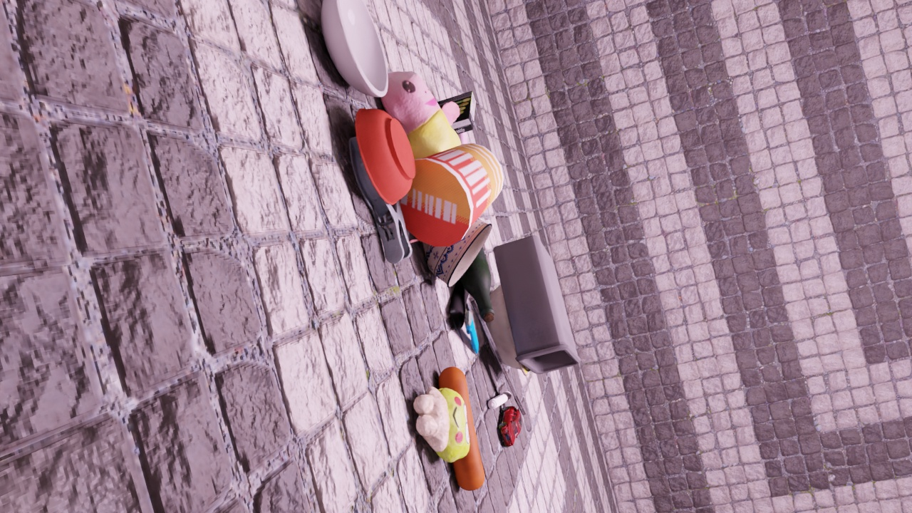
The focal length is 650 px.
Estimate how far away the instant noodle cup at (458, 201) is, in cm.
91.1
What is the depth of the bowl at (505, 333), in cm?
131.2
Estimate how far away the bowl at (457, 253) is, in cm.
98.5
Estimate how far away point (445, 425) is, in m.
0.781
